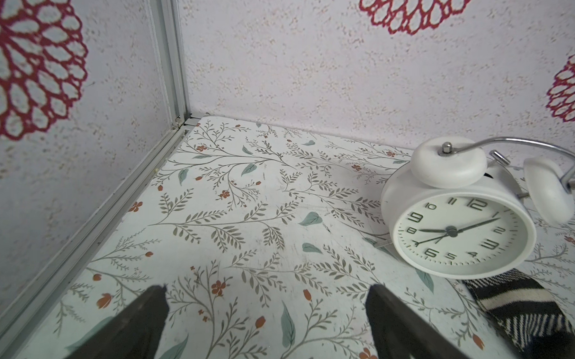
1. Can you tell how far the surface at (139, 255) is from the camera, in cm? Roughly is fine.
21 centimeters.
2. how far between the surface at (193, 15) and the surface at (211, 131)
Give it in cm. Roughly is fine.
18 centimeters.
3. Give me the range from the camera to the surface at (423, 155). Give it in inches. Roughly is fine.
7 inches.
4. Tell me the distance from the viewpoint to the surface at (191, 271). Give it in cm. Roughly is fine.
20 centimeters.
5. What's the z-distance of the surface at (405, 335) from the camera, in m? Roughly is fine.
0.08 meters.
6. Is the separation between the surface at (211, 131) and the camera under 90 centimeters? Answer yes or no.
Yes.
